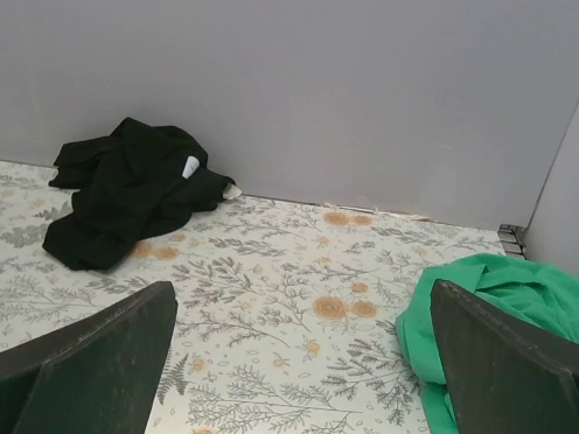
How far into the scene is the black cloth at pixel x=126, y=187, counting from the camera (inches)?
about 24.6 in
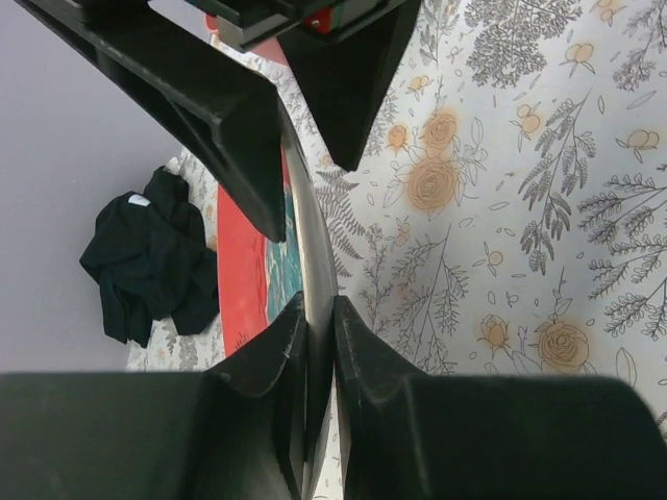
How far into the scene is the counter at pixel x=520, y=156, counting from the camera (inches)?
about 10.3 in
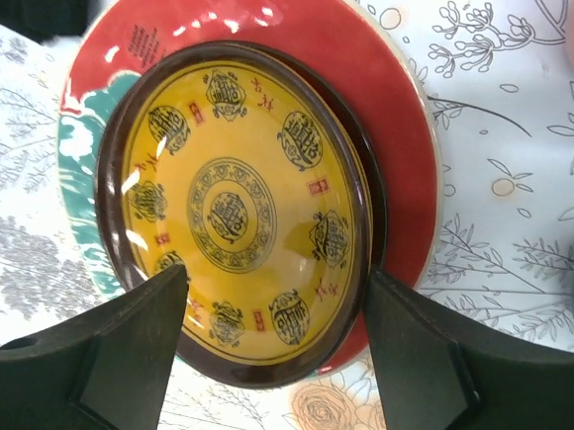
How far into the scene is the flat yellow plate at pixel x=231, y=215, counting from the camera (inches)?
about 7.4 in
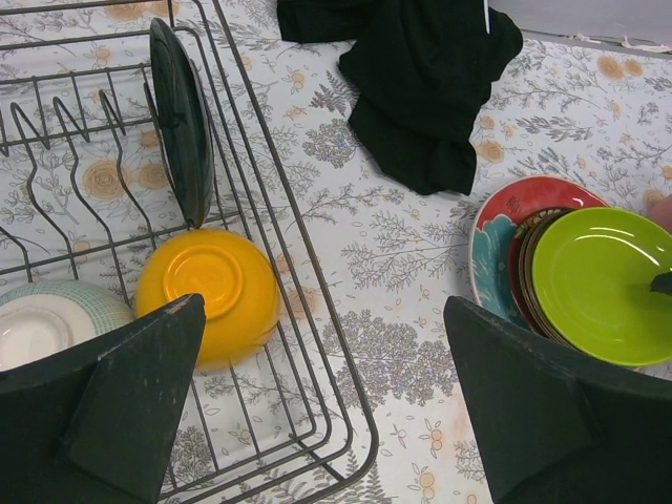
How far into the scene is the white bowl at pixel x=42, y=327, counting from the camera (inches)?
about 9.8 in
